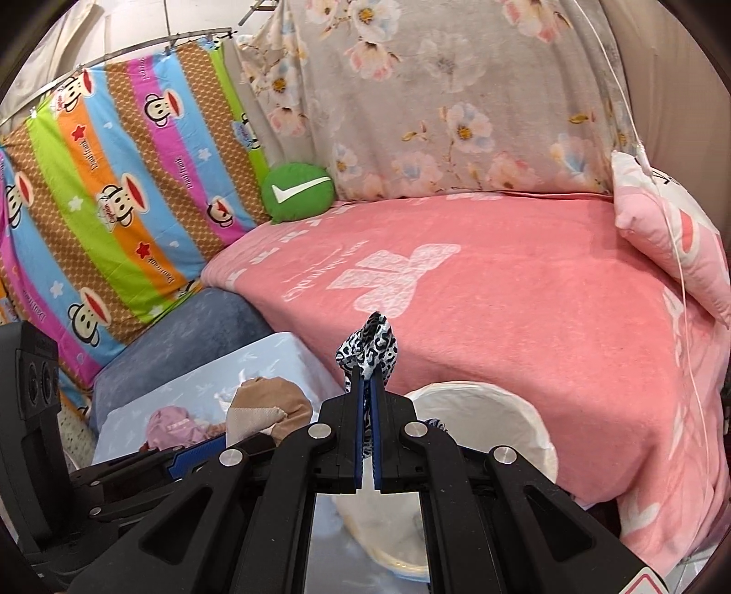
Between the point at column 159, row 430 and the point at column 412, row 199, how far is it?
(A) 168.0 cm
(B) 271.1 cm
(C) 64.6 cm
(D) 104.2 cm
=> D
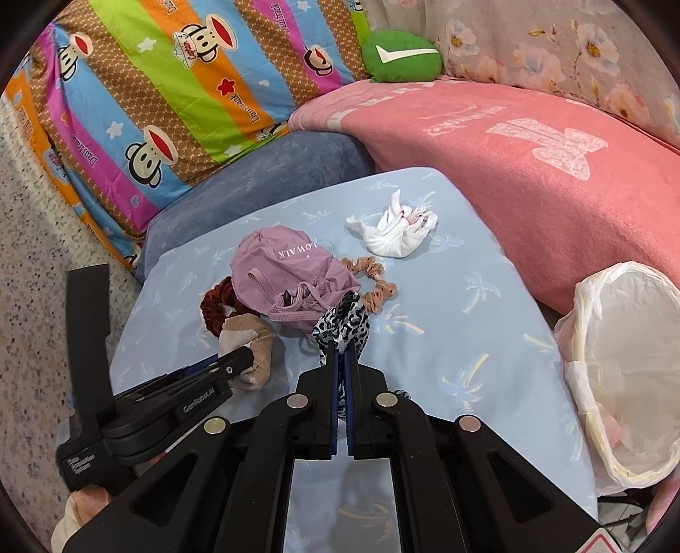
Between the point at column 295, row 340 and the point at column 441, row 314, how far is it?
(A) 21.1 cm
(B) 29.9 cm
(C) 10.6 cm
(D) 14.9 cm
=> D
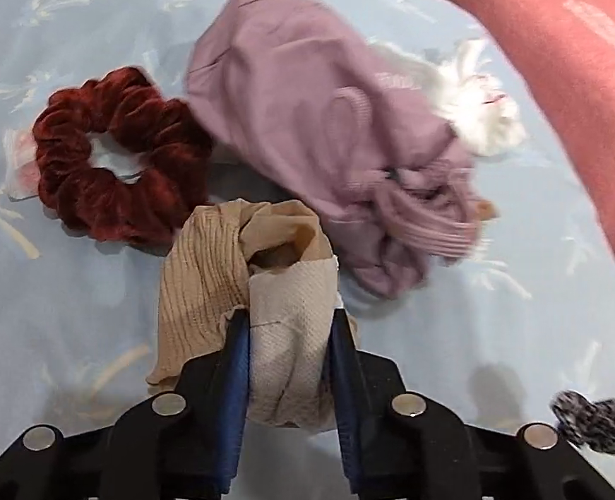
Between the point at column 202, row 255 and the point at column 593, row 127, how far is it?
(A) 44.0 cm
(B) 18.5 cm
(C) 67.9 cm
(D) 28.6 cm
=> A
